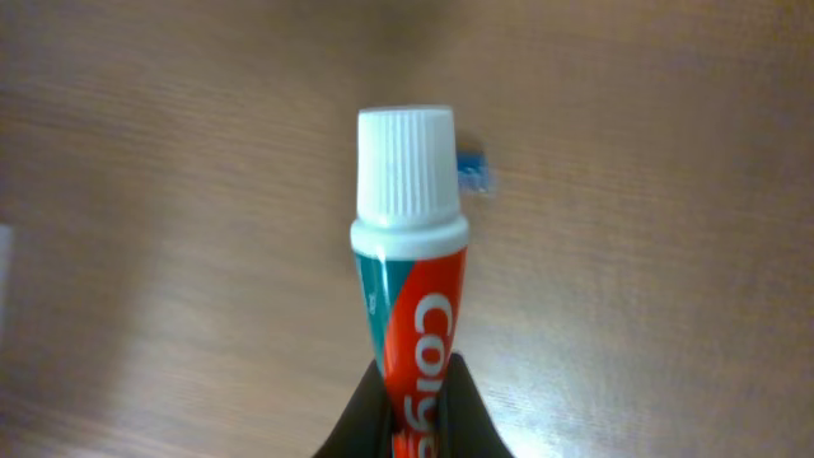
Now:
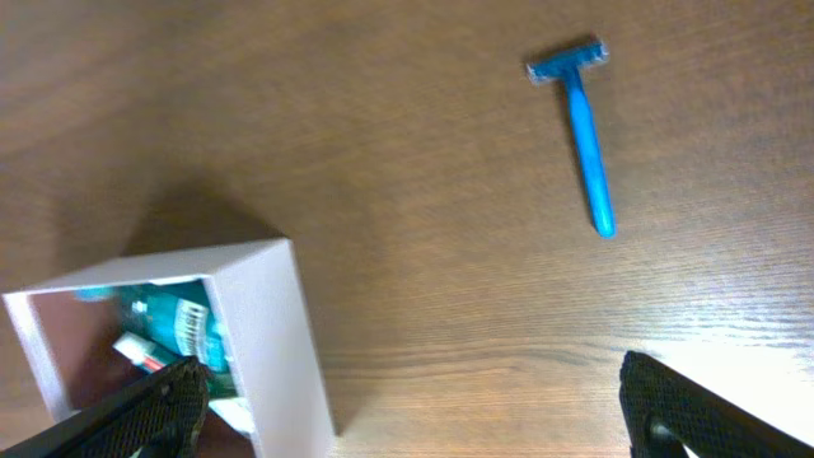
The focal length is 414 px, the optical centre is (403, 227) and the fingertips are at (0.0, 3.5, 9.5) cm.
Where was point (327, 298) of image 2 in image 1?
[39, 330]
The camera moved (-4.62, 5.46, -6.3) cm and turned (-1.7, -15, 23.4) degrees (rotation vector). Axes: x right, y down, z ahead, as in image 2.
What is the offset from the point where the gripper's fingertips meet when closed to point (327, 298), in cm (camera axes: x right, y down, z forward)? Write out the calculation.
Match in image 1: (39, 330)
Lens distortion: small
Without the rotation = (39, 330) rotated by (1.7, 15, -23.4) degrees = (252, 398)
Disparity in y = 398 - 298 = 100 px
Pixels from centre = 398 - 227 = 171 px
Depth = (focal length · move down - pixels from centre · move ahead) / disparity = (414 · 5.46 - 171 · (-6.3)) / 100 = (2260.44 - (-1077.3)) / 100 = 3337.74 / 100 = 33.4 cm
Right of the camera = (x - centre x) · depth / focal length = (327 - 403) · 33.4 / 414 = -6.1 cm
Down from the camera = (y - centre y) · depth / focal length = (298 - 227) · 33.4 / 414 = 5.7 cm
From the fingertips = (right, down, depth) - fingertips = (-6.1, 5.7, 33.4) - (0.0, 3.5, 9.5) = (-6.1, 2.2, 23.9) cm
Is that point where the fingertips would close? no
